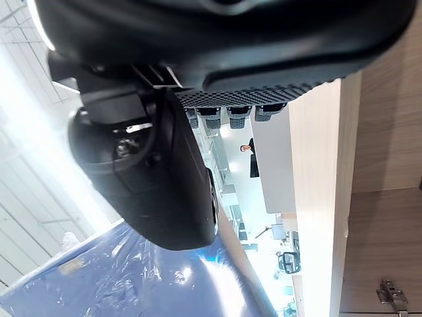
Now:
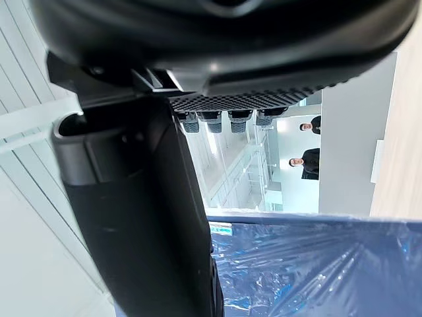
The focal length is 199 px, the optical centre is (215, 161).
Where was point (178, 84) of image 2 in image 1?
on the gripper
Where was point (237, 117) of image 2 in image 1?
on the gripper
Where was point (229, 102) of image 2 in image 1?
on the gripper
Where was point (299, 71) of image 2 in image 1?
on the gripper
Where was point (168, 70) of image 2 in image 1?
on the gripper
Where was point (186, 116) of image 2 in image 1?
on the gripper
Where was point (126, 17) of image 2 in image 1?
on the gripper
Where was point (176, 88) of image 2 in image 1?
on the gripper
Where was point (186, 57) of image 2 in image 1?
on the gripper
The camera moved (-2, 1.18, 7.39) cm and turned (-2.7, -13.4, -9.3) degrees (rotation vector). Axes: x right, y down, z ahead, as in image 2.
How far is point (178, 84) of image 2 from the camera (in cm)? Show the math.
In image 1: it moves with the camera, so can't triangulate
Estimated depth ≈ 6.5 cm
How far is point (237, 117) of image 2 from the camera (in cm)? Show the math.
In image 1: it moves with the camera, so can't triangulate
Estimated depth ≈ 12.4 cm
